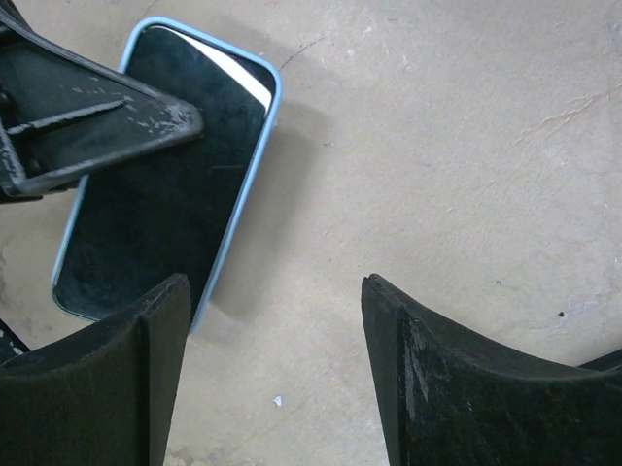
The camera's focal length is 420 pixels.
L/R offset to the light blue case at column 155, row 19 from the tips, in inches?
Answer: 2.2 in to the left.
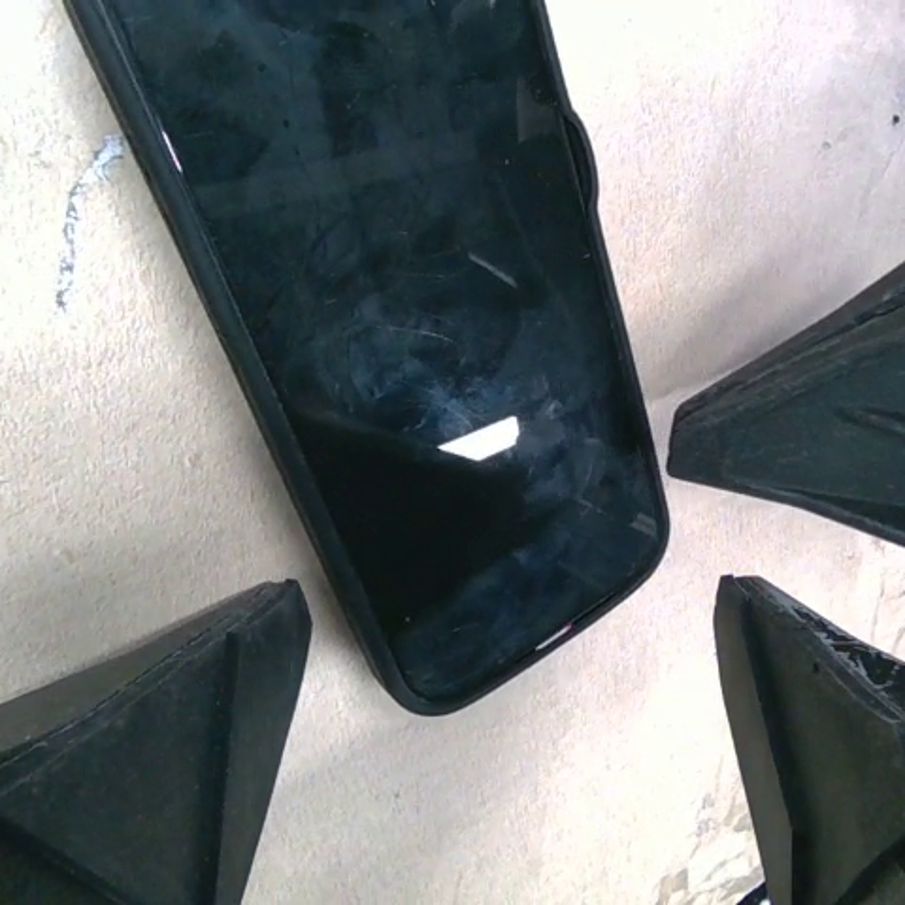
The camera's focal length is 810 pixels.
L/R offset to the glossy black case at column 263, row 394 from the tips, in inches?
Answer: 1.6 in to the left.
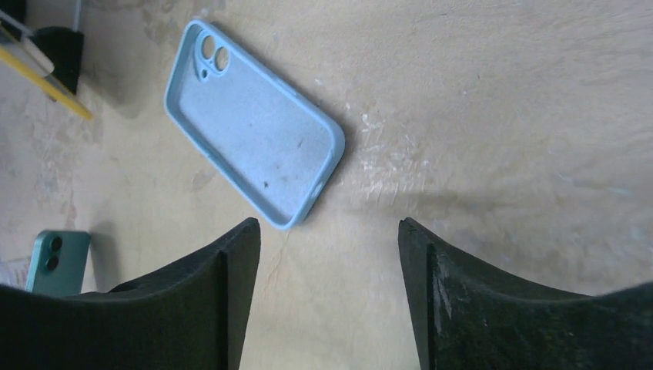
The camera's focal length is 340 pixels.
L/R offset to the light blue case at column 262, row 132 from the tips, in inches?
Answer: 1.7 in to the left.
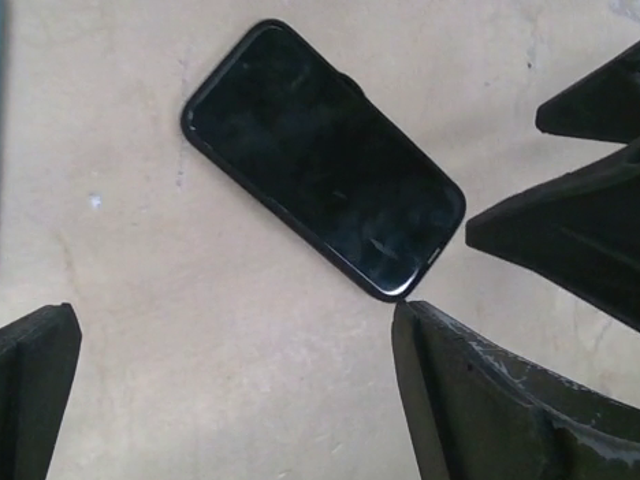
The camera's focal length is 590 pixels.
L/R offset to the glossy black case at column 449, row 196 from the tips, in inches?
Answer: 4.1 in to the right.
